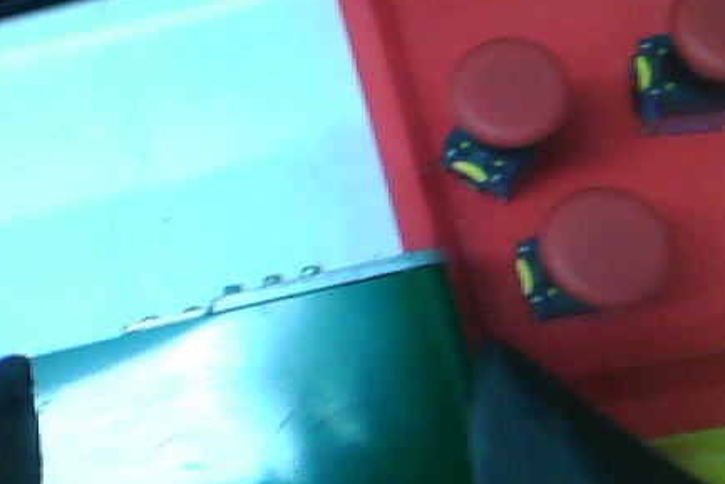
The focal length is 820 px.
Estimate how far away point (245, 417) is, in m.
0.265
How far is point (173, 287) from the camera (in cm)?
35.3
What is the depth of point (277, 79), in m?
0.371
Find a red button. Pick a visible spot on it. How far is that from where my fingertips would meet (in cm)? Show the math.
Where the fingertips would meet: pixel (268, 412), depth ≈ 11.7 cm
Red button: pixel (511, 89), depth ≈ 26.8 cm
Ahead = object depth - fingertip depth = 26.8 - 11.7 = 15.1 cm
Right of the fingertips ≈ 8.2 cm
Down from the fingertips ≈ -6.3 cm
Distance = √(ahead² + right² + down²) = √(15.1² + 8.2² + (-6.3)²) = 18.3 cm
